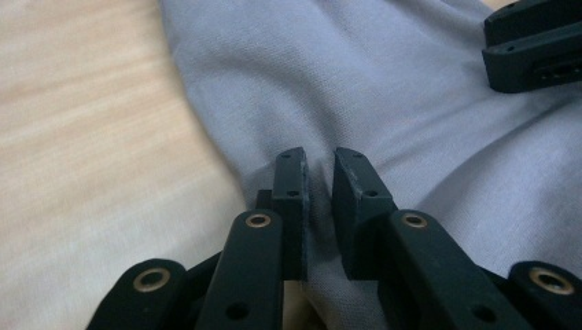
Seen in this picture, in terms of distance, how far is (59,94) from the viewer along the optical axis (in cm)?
12.8

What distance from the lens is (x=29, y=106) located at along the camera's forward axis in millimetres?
124

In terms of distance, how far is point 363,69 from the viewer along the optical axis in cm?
12.3

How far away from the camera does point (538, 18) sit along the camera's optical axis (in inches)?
5.31

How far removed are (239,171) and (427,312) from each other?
0.224 ft

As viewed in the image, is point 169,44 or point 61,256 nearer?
point 61,256

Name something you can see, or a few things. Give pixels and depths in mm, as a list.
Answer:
- grey cloth [383,88]: 123 mm

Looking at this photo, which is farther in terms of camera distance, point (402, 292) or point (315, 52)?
point (315, 52)

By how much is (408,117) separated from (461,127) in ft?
0.071

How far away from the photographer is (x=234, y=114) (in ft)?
0.360

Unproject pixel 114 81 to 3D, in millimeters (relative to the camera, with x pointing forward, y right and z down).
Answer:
(134, -80, -38)

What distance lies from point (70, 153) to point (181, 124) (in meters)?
0.043

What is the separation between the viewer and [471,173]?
0.335ft

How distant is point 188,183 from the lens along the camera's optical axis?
0.373 ft

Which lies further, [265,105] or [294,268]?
[265,105]

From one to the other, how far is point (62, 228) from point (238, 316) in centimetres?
8.7

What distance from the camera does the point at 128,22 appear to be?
0.504ft

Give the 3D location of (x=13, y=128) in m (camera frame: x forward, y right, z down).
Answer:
(0.119, -0.112, -0.015)
